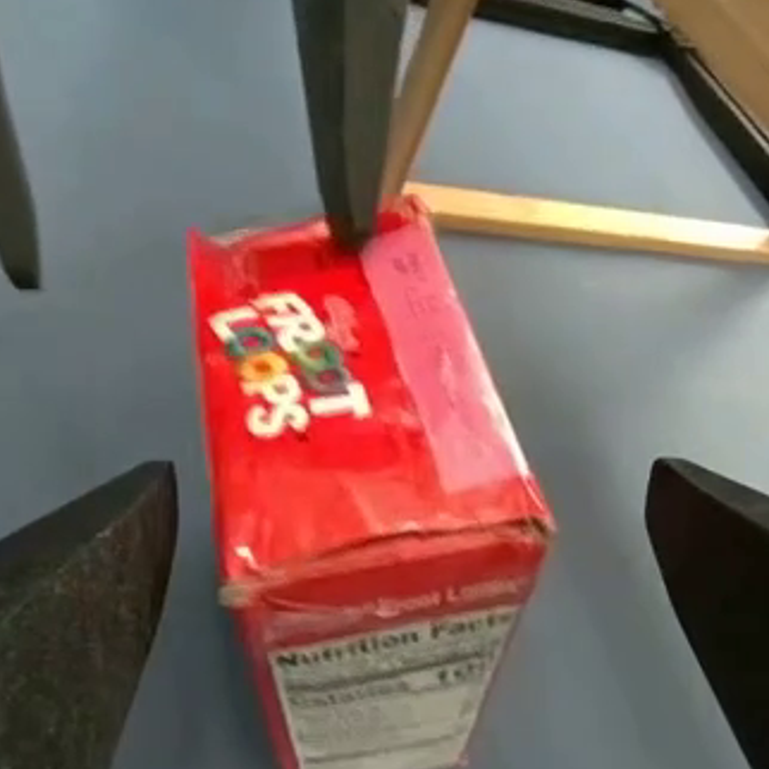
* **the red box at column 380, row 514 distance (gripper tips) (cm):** 1
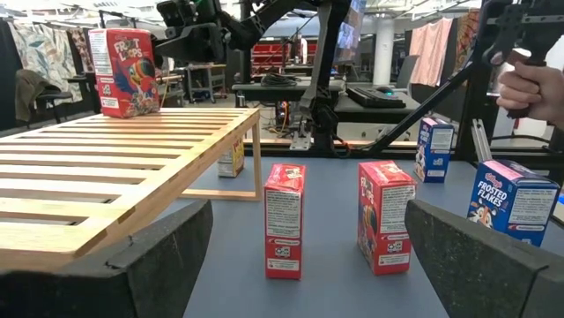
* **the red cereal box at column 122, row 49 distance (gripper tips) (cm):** 41
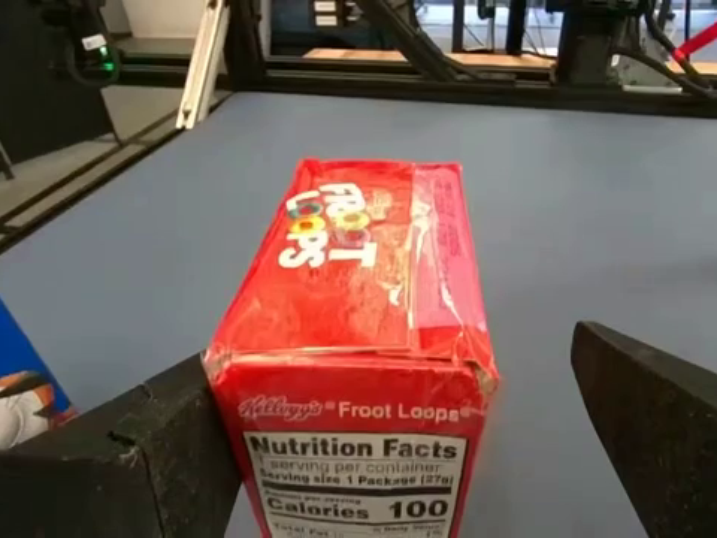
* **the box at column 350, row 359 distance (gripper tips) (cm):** 4
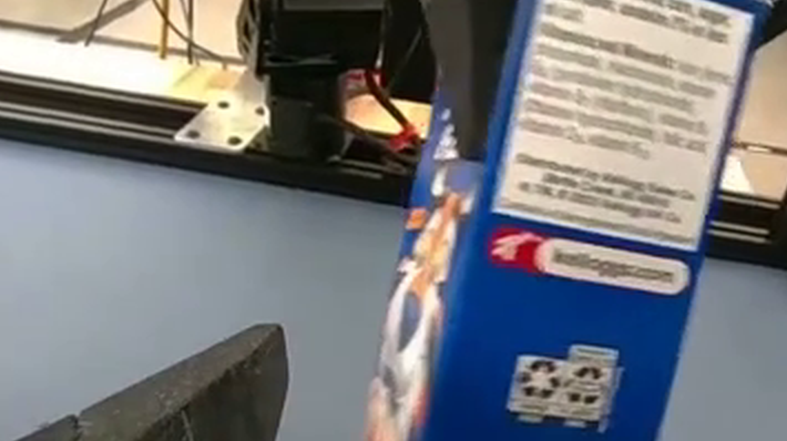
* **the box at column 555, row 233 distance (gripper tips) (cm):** 2
